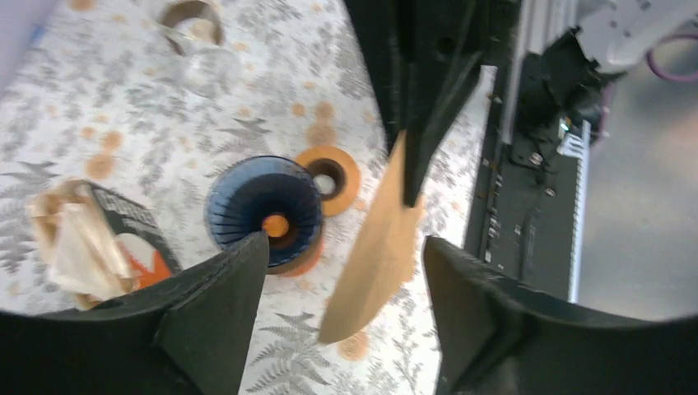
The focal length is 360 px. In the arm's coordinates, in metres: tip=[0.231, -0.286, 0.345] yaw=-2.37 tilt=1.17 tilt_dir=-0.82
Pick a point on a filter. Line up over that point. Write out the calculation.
Filter: at (265, 193)
Spot straight below the gripper: (345, 245)
Offset right in the picture ≈ -0.074 m
Offset up in the picture ≈ 0.082 m
Picture right, in the arm's axes = (cos(yaw), sin(yaw)) = (cos(-2.37), sin(-2.37)) = (-0.717, -0.697)
Picture up, in the arm's axes = (-sin(yaw), cos(yaw)) = (0.697, -0.717)
Move = offset right × picture right + offset up × picture up = -0.074 × (-0.717, -0.697) + 0.082 × (0.697, -0.717) = (0.110, -0.007) m
Target = tip + move = (0.231, -0.286) + (0.110, -0.007) = (0.341, -0.293) m
Distance to move = √(0.110² + (-0.007)²) = 0.110 m
Lined up before moving (within 0.02 m)? 0.110 ≥ 0.02, so no
